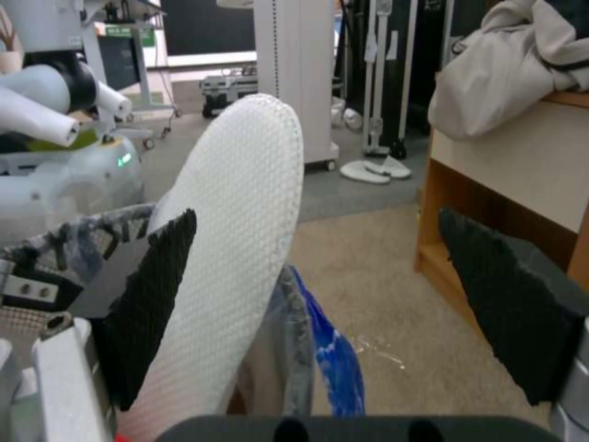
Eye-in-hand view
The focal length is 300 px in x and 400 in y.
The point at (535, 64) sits 49.7 cm from the camera.
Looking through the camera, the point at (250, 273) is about 16.5 cm away.
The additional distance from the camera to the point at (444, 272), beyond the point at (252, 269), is 65.5 cm.
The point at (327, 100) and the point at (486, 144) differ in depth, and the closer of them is the point at (486, 144).
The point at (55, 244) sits 22.8 cm from the camera.
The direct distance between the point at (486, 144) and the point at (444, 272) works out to 29.4 cm.
